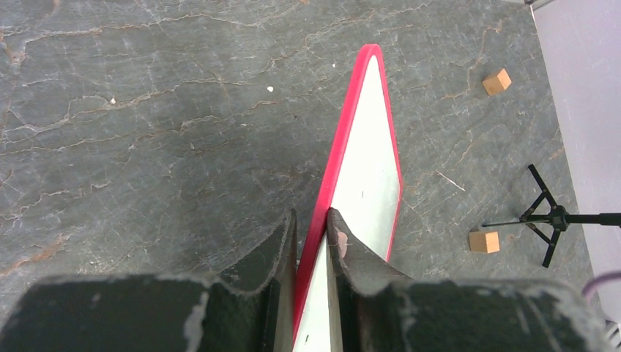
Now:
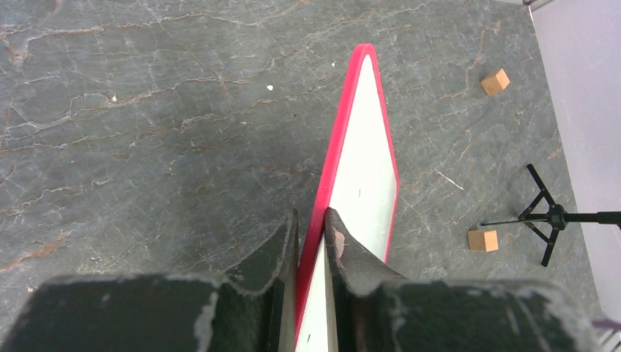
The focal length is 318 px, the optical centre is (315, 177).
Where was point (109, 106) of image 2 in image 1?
[108, 109]
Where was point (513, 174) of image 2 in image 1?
[515, 174]
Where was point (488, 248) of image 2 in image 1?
[490, 250]
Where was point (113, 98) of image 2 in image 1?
[112, 100]
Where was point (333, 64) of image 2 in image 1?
[334, 65]
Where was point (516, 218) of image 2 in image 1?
[517, 219]
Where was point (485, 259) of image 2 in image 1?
[486, 261]
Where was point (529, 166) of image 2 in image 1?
[530, 167]
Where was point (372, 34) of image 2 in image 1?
[373, 34]
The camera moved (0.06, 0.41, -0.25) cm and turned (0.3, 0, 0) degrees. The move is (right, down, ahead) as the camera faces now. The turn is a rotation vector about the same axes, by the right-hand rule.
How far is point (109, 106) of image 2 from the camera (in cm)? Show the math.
Same point in image 1: (108, 109)
Lens distortion: small
Corrected for the turn = (108, 109) rotated by (-0.3, 0, 0) degrees = (108, 111)
Disparity in y = 111 − 106 = 5 px, too small to triangulate
Depth by eye ≈ 29.1 cm
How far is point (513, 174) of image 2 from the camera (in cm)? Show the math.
Same point in image 1: (515, 174)
Lens distortion: small
Corrected for the turn = (515, 174) rotated by (-0.3, 0, 0) degrees = (515, 176)
Disparity in x = 515 − 513 = 2 px, too small to triangulate
Depth by eye ≈ 57.1 cm
